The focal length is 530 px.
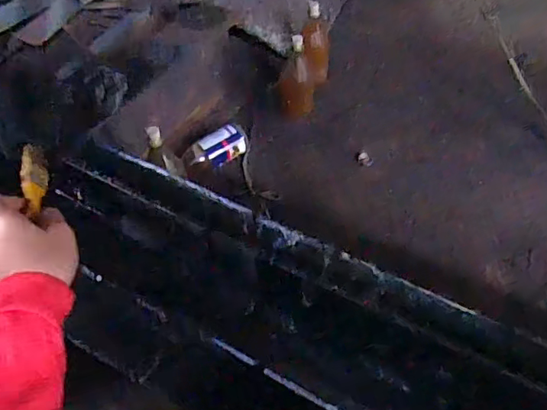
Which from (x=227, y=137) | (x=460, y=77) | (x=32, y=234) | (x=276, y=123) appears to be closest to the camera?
(x=32, y=234)

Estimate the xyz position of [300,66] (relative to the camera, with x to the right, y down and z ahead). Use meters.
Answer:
(0.053, -0.273, 1.046)

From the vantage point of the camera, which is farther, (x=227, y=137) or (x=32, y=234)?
(x=227, y=137)

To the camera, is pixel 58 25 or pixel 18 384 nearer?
pixel 18 384

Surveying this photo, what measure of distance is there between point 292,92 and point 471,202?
0.43 meters

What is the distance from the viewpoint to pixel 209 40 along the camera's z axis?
1.12 m

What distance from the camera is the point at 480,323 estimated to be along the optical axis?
49.5 cm

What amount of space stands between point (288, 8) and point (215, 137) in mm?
476

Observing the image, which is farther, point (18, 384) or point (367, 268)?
point (367, 268)

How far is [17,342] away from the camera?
35.8cm

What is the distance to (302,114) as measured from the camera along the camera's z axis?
1111mm

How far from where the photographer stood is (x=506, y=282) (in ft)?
2.77

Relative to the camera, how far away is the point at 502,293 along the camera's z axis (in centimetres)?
84.8

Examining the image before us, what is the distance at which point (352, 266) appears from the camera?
1.713ft

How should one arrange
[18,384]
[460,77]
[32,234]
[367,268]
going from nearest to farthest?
1. [18,384]
2. [32,234]
3. [367,268]
4. [460,77]

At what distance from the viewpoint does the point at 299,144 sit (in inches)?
43.64

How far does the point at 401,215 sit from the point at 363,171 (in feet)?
0.41

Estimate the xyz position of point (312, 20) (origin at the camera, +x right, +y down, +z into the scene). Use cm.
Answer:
(8.1, -38.2, 109.9)

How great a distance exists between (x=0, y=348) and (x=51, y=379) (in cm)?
4.0

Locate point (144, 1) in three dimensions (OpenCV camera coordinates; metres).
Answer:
(-0.282, -0.447, 1.167)

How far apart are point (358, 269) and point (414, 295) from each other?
5.7cm

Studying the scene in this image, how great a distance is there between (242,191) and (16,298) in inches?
25.98

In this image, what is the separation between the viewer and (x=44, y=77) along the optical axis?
1090 mm
